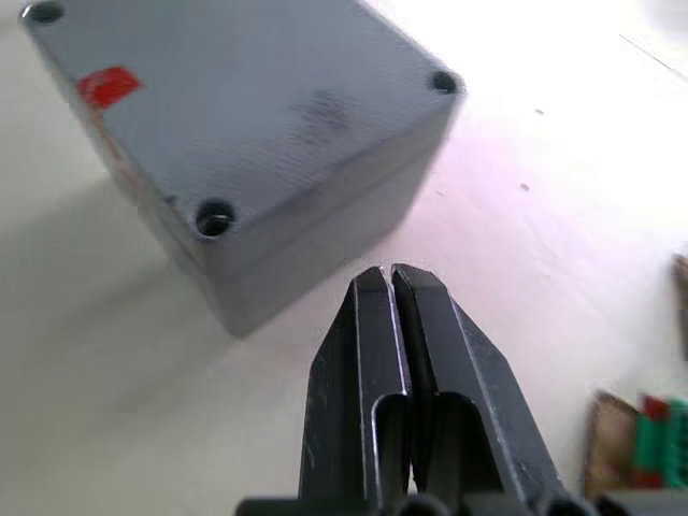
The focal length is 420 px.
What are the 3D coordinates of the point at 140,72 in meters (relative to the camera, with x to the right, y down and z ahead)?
(-0.043, -0.039, 0.089)

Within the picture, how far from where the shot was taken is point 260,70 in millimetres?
91

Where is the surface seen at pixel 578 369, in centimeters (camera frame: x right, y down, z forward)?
(6.9, 3.4, 12.3)

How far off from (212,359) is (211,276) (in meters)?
0.040

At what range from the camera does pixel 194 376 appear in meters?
0.111

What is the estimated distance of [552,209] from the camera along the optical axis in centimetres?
15.2

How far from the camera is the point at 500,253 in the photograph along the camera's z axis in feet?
0.460

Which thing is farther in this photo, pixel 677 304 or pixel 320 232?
pixel 677 304

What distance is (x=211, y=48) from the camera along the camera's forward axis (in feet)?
0.306

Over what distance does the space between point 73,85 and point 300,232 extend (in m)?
0.056

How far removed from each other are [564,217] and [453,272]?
5.1cm

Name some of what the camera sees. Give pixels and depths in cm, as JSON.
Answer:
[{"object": "lid", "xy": [268, 97], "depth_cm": 8.7}]

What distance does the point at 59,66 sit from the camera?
89 millimetres

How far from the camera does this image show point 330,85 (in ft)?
0.293

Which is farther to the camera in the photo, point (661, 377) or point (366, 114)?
point (661, 377)

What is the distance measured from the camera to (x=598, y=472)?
0.107 metres

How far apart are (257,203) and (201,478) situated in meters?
0.069
